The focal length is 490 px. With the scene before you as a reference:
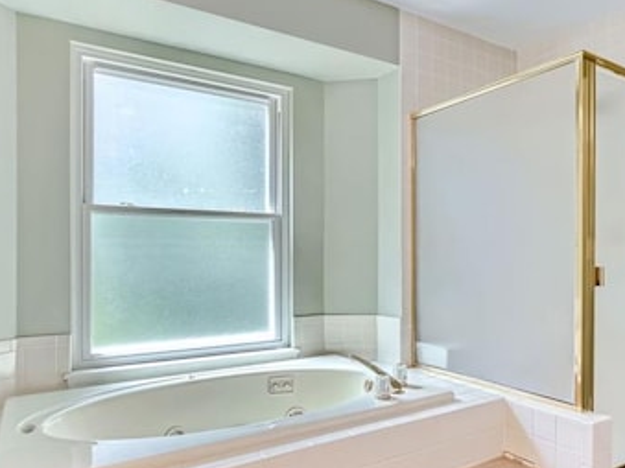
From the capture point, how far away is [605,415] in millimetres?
1618

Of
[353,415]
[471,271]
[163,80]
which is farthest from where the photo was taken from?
[163,80]

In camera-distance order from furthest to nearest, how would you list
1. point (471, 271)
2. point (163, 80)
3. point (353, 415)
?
point (163, 80) → point (471, 271) → point (353, 415)

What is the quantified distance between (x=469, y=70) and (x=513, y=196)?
3.92 ft

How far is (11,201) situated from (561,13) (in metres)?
2.78

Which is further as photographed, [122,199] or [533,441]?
[122,199]

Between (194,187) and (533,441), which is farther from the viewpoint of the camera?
(194,187)

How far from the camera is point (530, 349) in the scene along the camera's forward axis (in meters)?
1.89

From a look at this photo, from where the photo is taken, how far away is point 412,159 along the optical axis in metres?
2.65

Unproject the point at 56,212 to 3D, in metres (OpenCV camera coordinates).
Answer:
(-1.05, -0.08, 2.41)

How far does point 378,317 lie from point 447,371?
0.56 meters

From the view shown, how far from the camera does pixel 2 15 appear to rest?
2.33 meters

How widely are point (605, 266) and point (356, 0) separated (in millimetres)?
1776

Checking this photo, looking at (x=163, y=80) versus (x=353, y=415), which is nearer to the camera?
(x=353, y=415)

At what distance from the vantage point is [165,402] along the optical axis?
7.53ft

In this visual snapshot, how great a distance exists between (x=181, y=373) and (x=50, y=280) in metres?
0.68

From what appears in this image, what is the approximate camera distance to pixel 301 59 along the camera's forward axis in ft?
8.67

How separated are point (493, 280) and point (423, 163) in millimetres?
799

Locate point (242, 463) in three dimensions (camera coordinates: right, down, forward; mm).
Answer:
(-185, 670, 1470)

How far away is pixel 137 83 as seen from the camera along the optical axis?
2.61 metres

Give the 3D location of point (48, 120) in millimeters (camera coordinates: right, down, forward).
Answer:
(-1065, -472, 2408)

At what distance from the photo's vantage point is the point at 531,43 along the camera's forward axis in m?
2.89

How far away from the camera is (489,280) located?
2.13 m
